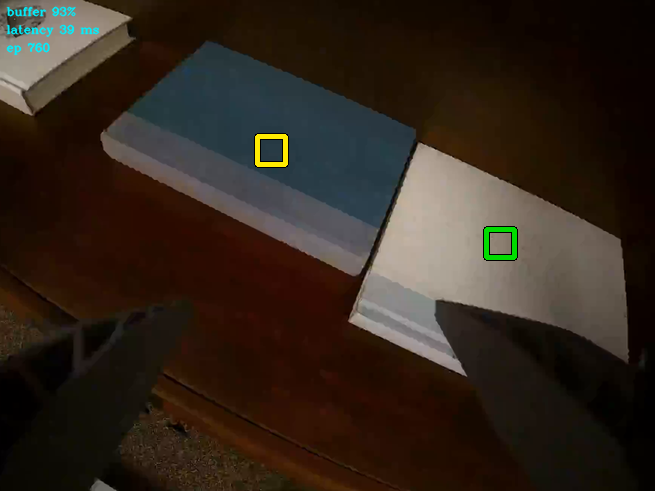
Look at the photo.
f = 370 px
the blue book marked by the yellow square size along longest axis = 23.9 cm
